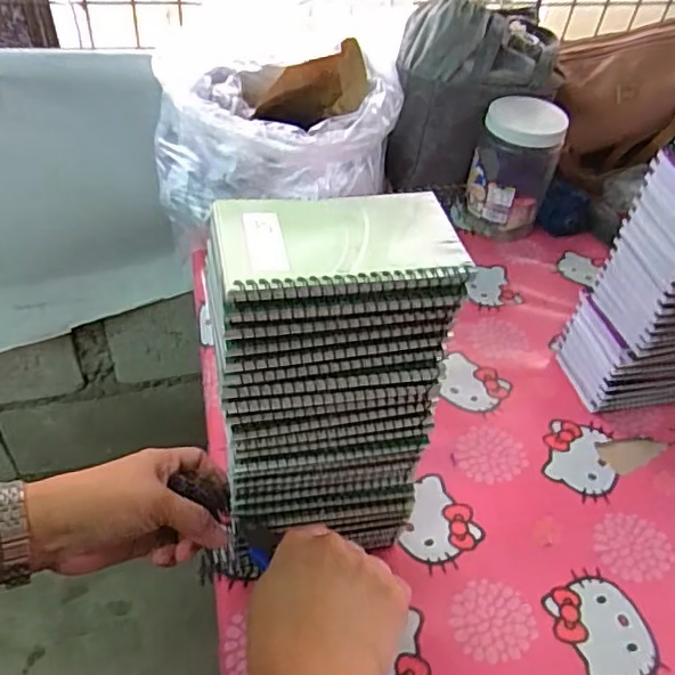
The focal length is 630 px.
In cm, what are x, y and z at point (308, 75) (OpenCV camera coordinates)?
(-3.7, -33.4, 81.1)

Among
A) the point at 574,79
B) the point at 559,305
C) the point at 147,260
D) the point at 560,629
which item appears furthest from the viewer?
the point at 147,260

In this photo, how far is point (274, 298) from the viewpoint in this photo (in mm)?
320

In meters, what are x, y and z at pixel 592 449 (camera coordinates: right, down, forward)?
(0.244, 0.108, 0.608)

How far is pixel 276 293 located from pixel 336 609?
169mm

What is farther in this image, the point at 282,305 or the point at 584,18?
the point at 584,18

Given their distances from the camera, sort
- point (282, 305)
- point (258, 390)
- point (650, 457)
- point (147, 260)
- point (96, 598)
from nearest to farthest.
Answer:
1. point (282, 305)
2. point (258, 390)
3. point (650, 457)
4. point (147, 260)
5. point (96, 598)

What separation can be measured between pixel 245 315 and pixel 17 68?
0.650 m

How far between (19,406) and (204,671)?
21.91 inches

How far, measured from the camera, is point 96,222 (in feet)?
3.026

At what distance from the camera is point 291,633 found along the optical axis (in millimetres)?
326

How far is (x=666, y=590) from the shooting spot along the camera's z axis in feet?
1.687

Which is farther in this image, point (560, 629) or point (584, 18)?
point (584, 18)

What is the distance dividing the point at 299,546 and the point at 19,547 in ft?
0.533

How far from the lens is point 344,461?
0.420 metres

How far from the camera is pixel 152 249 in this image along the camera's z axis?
0.968m

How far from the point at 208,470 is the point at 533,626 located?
0.277m

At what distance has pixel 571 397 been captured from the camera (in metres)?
0.656

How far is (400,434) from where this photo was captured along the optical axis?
418mm

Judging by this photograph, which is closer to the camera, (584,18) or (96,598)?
(584,18)

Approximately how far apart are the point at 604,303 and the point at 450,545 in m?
0.273

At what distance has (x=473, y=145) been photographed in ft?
2.682

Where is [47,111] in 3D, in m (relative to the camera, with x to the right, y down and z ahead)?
(-0.371, -0.290, 0.812)
